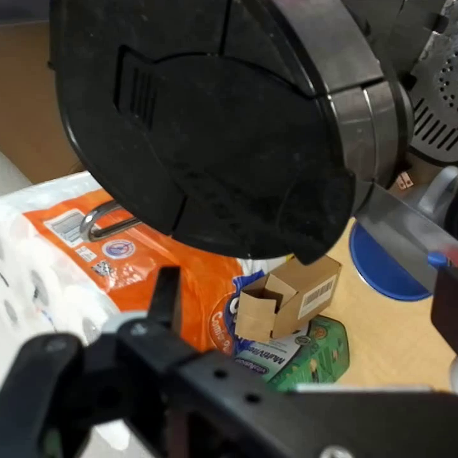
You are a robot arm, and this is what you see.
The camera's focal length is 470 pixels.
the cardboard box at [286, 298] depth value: 53.2 cm
